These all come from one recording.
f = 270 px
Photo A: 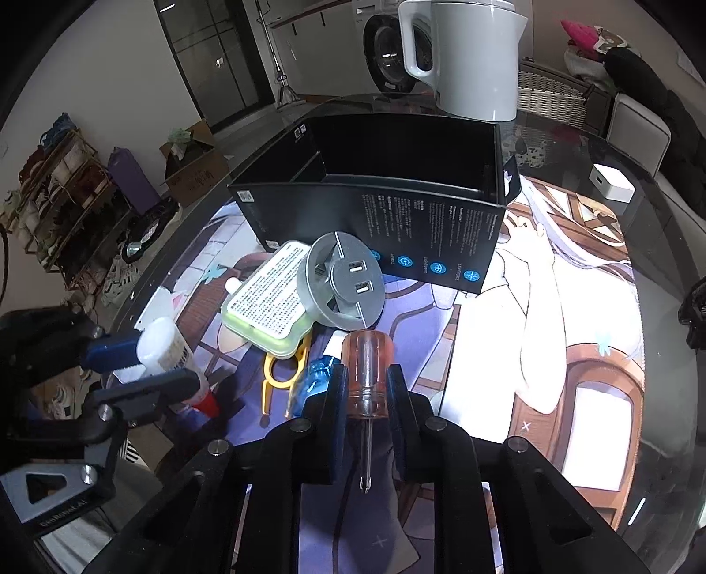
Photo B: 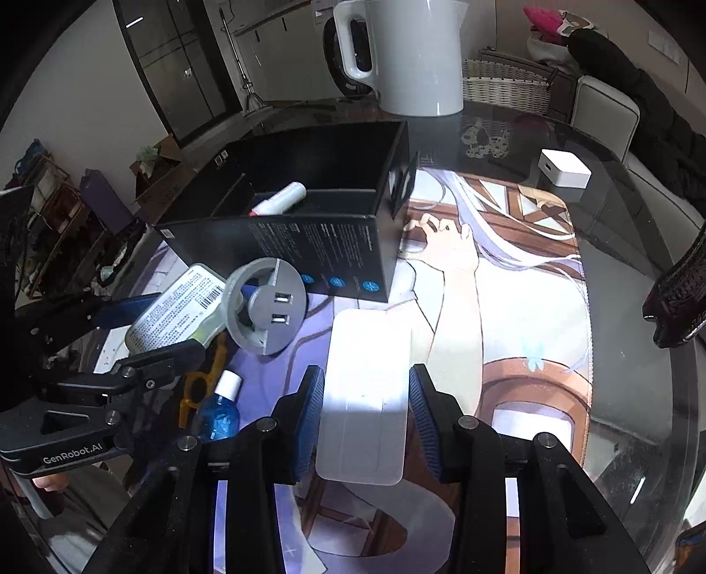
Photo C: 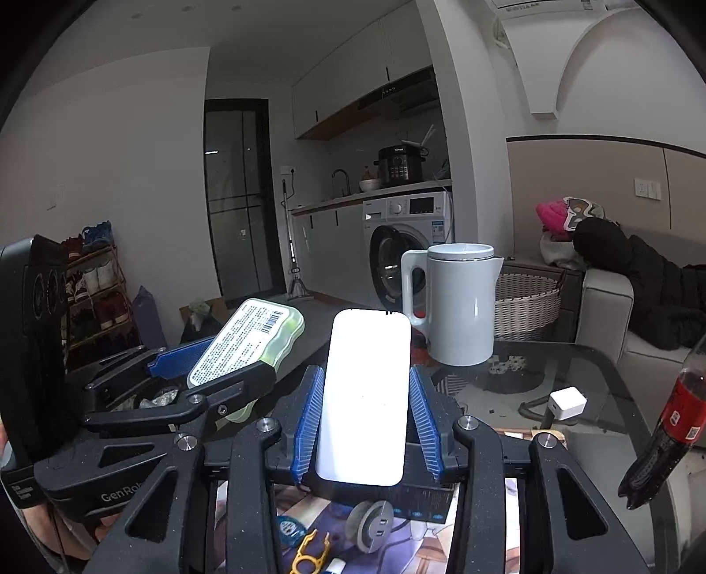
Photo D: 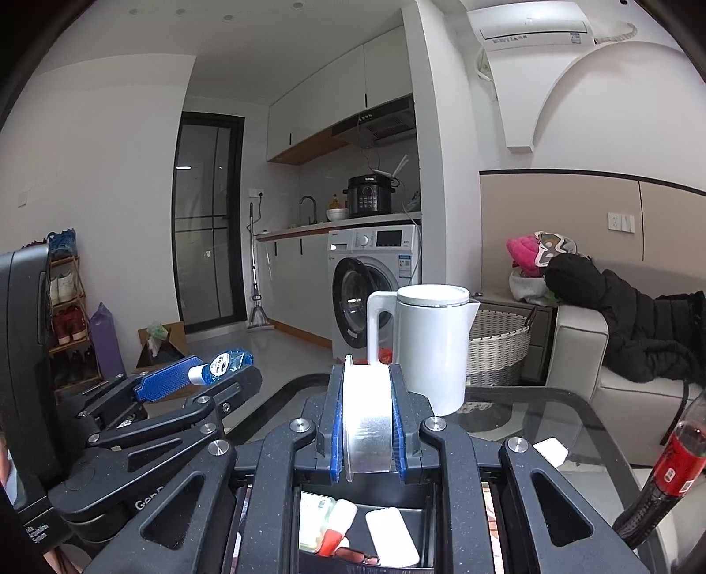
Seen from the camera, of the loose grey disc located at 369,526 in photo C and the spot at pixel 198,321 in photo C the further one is the spot at pixel 198,321 in photo C.
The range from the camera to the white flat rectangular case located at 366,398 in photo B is 11.6 cm.
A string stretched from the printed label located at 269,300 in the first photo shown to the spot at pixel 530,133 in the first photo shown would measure 43.1 cm.
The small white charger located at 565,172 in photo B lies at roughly 20.6 cm from the camera.
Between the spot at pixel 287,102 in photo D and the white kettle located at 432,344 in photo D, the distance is 273.4 cm.
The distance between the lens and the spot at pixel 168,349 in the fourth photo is 119.0 cm.
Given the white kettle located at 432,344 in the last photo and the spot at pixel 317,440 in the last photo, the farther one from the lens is the white kettle located at 432,344 in the last photo.
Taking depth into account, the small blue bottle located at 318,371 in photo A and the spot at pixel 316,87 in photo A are 236.0 cm apart.
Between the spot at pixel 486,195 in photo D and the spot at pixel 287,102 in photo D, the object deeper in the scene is the spot at pixel 287,102 in photo D.
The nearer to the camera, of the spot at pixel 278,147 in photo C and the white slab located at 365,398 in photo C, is the white slab located at 365,398 in photo C.
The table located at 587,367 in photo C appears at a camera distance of 40.8 cm.
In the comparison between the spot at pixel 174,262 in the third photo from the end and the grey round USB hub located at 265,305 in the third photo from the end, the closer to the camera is the grey round USB hub located at 265,305 in the third photo from the end.
